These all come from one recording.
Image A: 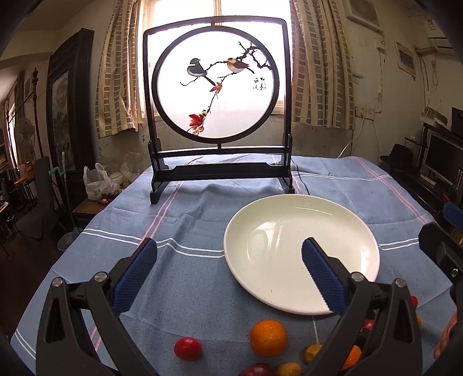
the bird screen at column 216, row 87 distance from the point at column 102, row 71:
0.971 m.
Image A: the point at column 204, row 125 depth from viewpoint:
0.401 m.
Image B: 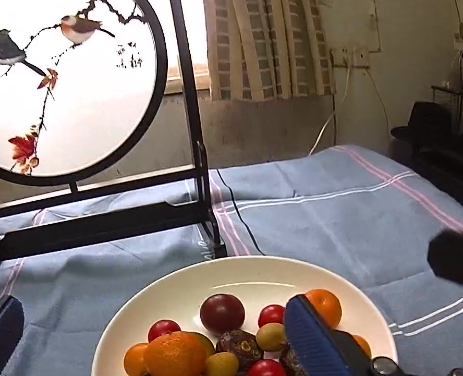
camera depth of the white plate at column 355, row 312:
0.278 m.
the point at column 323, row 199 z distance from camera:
0.549 m.
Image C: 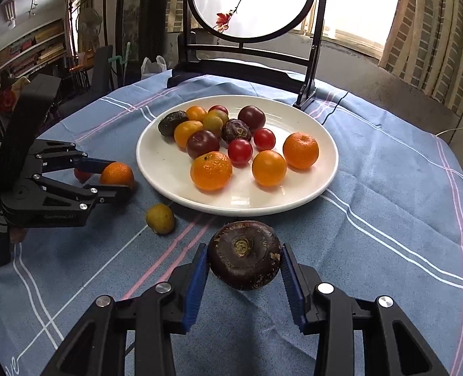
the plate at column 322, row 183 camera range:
0.201 m.
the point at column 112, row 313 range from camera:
0.059 m.
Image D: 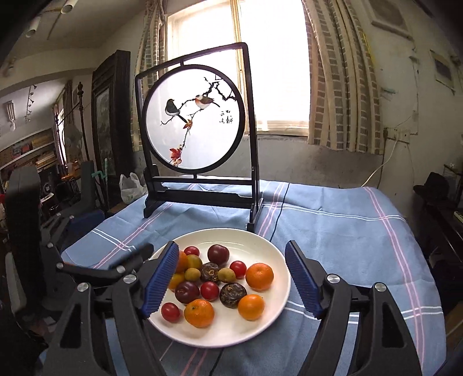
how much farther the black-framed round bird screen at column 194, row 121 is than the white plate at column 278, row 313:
0.227 m.
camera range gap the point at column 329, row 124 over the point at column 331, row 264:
0.437 m.
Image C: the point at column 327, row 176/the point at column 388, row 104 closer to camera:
The point at column 327, row 176.
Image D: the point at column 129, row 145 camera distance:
1.401 m.
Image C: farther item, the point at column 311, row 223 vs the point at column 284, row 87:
The point at column 284, row 87.
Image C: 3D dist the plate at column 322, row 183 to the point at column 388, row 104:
0.974 m.
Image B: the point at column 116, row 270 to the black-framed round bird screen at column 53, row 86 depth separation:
0.063 m.
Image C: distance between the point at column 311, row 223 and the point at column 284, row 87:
0.334 m.
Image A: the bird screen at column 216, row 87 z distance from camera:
0.360 m.
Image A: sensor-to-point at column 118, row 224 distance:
0.327 m.
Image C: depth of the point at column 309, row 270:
0.090 m.
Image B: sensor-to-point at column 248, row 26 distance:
0.855 m.
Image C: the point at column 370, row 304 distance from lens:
0.064 m.
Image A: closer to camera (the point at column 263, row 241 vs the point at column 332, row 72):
The point at column 263, row 241.
